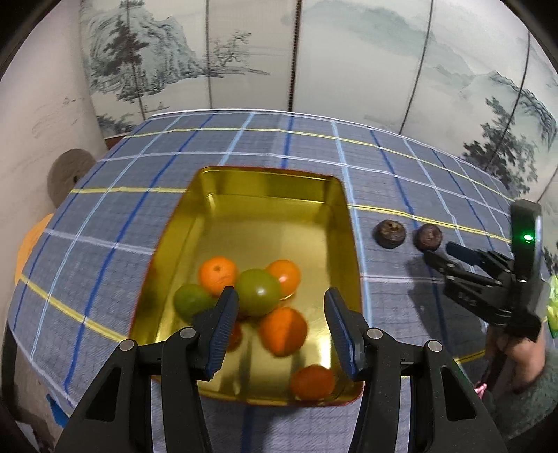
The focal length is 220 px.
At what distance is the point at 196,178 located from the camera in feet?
0.76

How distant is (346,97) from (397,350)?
0.90m

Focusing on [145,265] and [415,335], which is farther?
[145,265]

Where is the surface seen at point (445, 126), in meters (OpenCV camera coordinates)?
(0.719, -0.474, 0.628)

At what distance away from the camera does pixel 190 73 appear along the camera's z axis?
31.83 inches

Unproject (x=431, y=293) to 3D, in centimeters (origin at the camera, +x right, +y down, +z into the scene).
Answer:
(18.6, 7.1, 20.6)

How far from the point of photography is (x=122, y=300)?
18.1cm

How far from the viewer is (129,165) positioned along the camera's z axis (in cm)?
33.5

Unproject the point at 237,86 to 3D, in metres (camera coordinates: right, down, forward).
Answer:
(-0.195, -0.697, 0.813)

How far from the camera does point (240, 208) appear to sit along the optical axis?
26.9cm

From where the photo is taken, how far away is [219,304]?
96mm

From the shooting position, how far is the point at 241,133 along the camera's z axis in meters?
0.41

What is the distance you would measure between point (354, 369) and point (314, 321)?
5.02 inches

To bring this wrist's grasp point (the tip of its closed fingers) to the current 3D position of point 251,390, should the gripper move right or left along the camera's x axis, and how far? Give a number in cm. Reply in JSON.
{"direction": "left", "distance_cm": 2.3}

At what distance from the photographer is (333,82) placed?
660 mm

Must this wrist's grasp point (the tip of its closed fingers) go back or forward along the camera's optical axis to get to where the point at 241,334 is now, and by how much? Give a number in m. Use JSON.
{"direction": "forward", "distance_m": 0.046}

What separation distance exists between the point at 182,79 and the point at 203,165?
3.167 feet

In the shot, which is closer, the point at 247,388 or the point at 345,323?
the point at 345,323

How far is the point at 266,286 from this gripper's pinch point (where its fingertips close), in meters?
0.03

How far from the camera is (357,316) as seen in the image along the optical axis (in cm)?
8.7

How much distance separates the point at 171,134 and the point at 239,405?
51.5cm

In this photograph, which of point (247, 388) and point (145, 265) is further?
point (145, 265)

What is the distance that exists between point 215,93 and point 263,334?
1.15m

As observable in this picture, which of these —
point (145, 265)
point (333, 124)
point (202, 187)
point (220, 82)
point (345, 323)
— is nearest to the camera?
point (345, 323)

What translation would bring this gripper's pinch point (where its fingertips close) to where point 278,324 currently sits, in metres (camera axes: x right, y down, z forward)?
(0.000, 0.033, 0.024)

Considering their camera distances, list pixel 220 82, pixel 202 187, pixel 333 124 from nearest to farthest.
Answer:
1. pixel 202 187
2. pixel 333 124
3. pixel 220 82

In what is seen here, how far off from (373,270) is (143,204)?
32.4 centimetres
